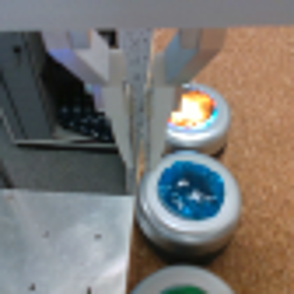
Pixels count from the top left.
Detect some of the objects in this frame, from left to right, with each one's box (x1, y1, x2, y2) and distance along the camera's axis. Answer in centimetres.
- metal plate: [0, 189, 133, 294]; 70.9 cm
- round silver tin: [136, 150, 242, 256]; 22.1 cm
- round silver tin: [164, 84, 231, 154]; 26.7 cm

